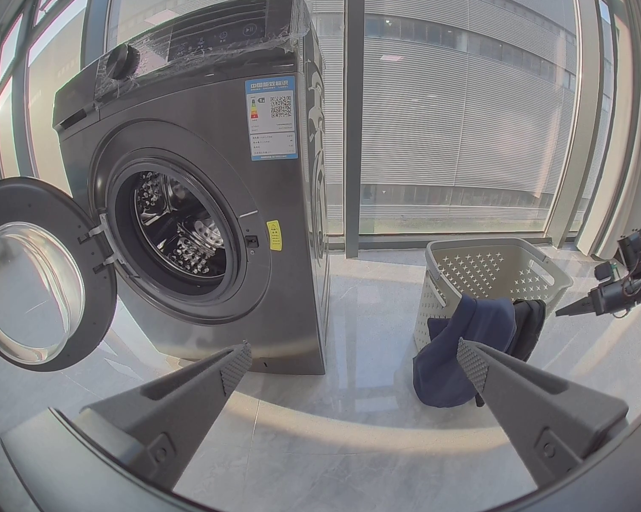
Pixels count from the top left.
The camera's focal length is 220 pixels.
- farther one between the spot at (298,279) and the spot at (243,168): spot at (298,279)
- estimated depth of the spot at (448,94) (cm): 78
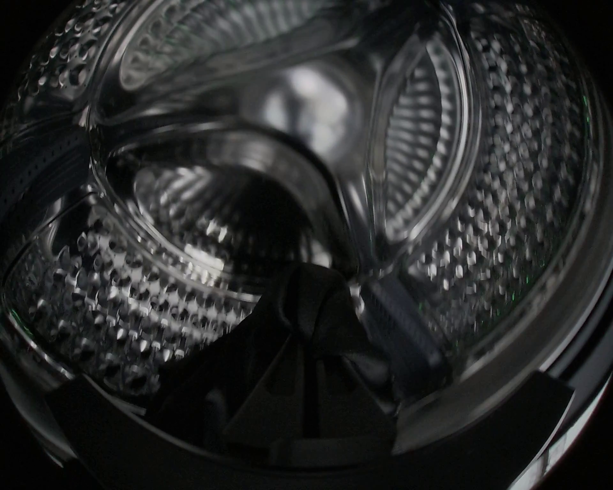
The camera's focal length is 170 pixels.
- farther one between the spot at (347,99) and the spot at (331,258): spot at (331,258)
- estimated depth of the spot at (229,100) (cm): 9
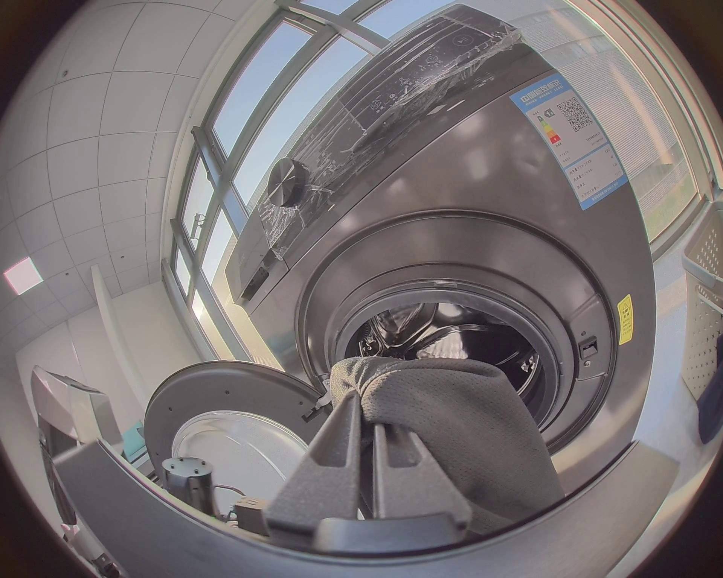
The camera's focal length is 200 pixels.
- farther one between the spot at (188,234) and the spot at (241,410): spot at (188,234)
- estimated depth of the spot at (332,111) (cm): 16
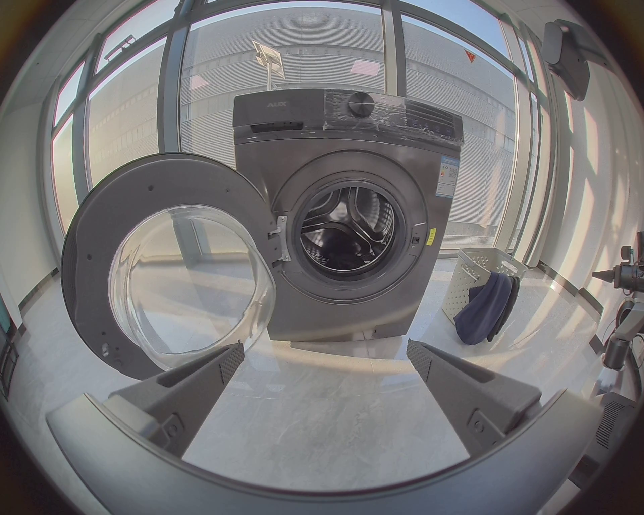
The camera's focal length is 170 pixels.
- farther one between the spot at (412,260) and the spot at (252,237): spot at (412,260)
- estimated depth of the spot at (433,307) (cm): 85
